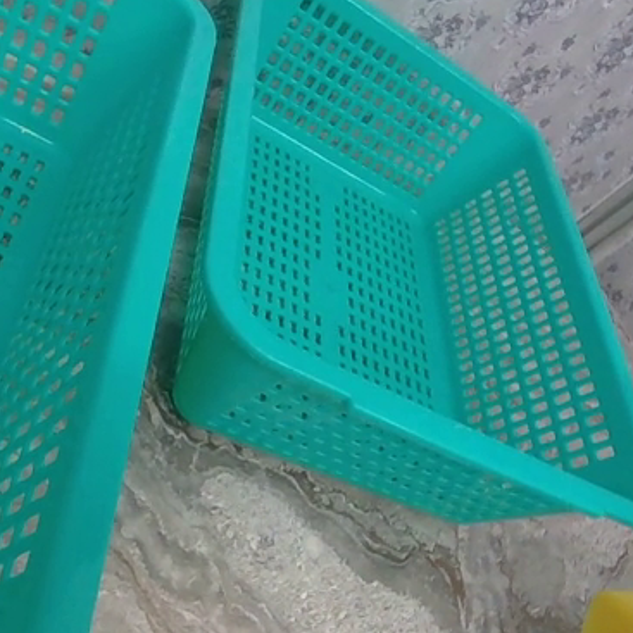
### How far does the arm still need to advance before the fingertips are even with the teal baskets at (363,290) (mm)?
377mm.

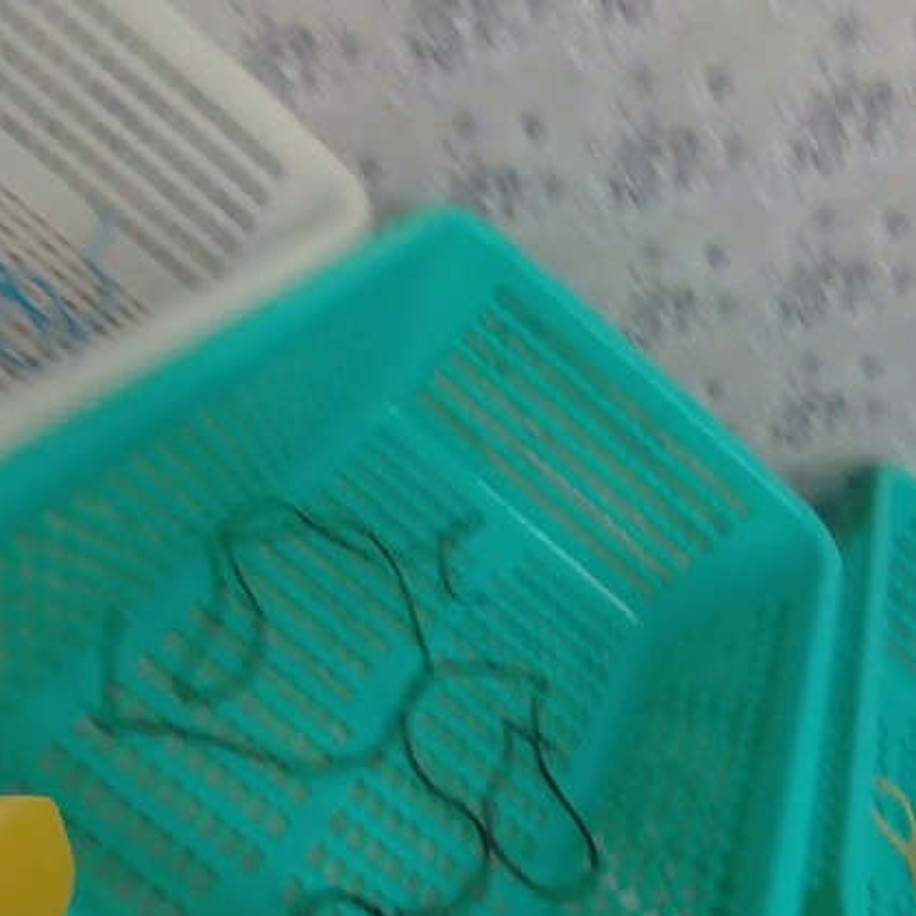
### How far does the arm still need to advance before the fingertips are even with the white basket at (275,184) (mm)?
335mm.

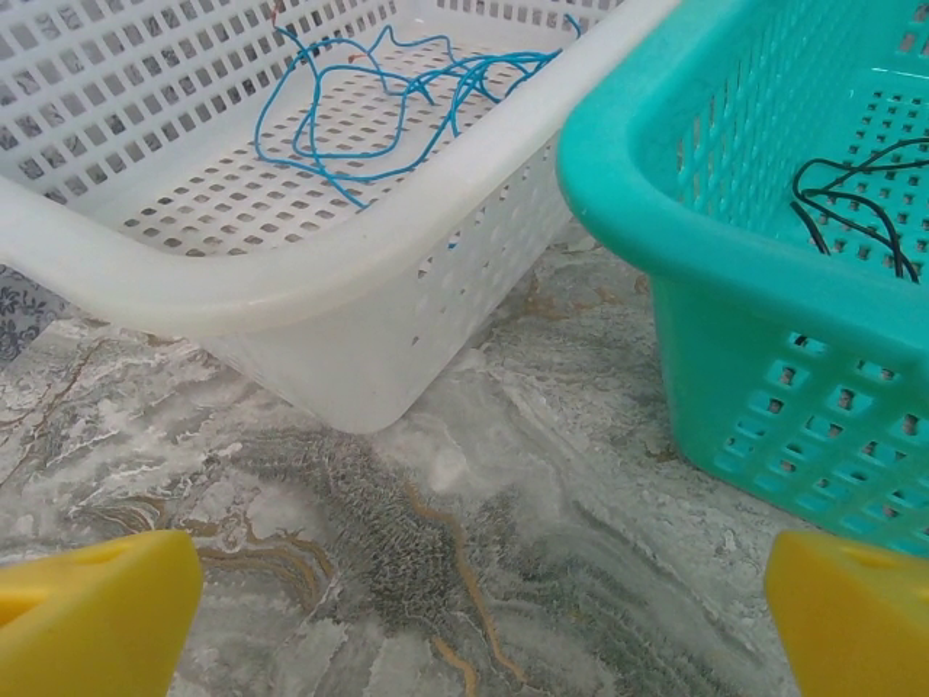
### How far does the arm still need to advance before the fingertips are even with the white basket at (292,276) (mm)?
9mm.

